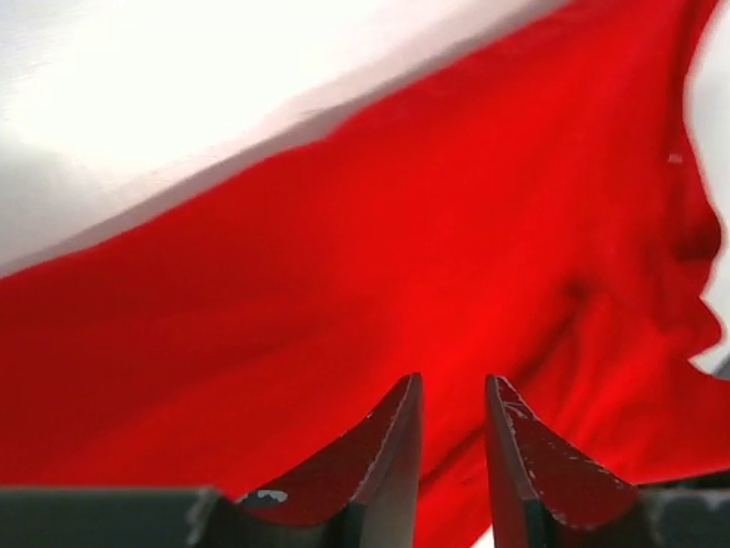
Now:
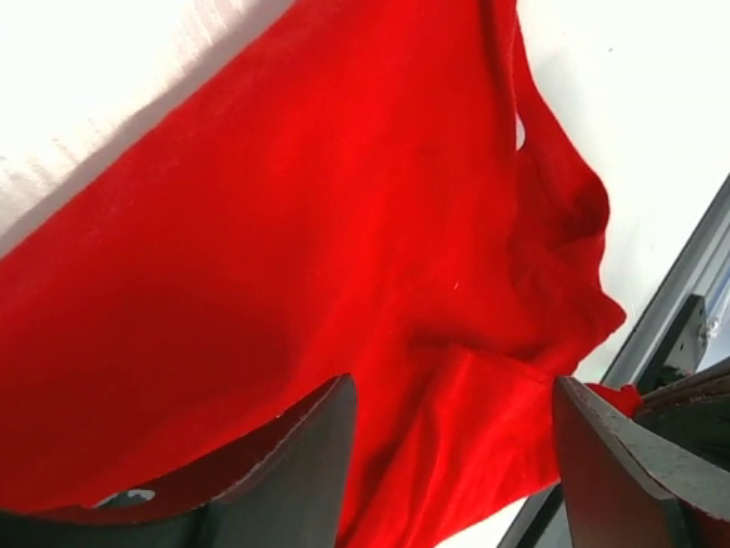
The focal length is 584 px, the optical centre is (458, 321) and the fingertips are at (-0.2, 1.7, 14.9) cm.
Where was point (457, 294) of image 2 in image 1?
[602, 266]
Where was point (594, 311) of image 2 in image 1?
[701, 322]
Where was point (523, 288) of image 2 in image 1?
[650, 281]
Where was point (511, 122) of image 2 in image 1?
[674, 139]
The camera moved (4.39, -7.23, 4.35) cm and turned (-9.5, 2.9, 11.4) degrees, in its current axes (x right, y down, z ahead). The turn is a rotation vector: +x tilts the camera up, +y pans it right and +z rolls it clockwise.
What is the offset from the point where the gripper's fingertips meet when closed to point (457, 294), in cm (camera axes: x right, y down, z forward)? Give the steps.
Match in image 1: (602, 266)
Lens distortion: small
Corrected for the turn = (602, 266) rotated by (9.5, -2.9, -11.4) degrees = (552, 142)
Disparity in y = 142 - 294 = -152 px
Pixels from centre = 142 - 321 = -179 px
Depth = (focal length × move down - pixels from centre × move ahead) / disparity = (584 × (-7.23) - (-179) × 4.35) / (-152) = (-4222.32 - (-778.65)) / (-152) = -3443.67 / (-152) = 22.7 cm
Right of the camera = (x - centre x) × depth / focal length = (457 - 458) × 22.7 / 584 = 0.0 cm
Down from the camera = (y - centre y) × depth / focal length = (294 - 321) × 22.7 / 584 = -1.0 cm
From the fingertips = (right, down, depth) - fingertips = (0.0, -1.0, 22.7) - (-0.2, 1.7, 14.9) = (0.2, -2.7, 7.8) cm
Between the fingers? no
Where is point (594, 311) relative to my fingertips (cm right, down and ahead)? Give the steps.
Match in image 1: (701, 322)
Lens distortion: small
Corrected for the turn = (701, 322) rotated by (9.5, -2.9, -11.4) degrees = (657, 180)
Disparity in y = 180 - 311 = -131 px
Pixels from centre = 180 - 321 = -141 px
Depth = (focal length × move down - pixels from centre × move ahead) / disparity = (584 × (-7.23) - (-141) × 4.35) / (-131) = (-4222.32 - (-613.35)) / (-131) = -3608.97 / (-131) = 27.5 cm
Right of the camera = (x - centre x) × depth / focal length = (594 - 458) × 27.5 / 584 = 6.4 cm
Down from the camera = (y - centre y) × depth / focal length = (311 - 321) × 27.5 / 584 = -0.5 cm
From the fingertips = (right, down, depth) - fingertips = (6.4, -0.5, 27.5) - (-0.2, 1.7, 14.9) = (6.6, -2.2, 12.6) cm
Between the fingers? no
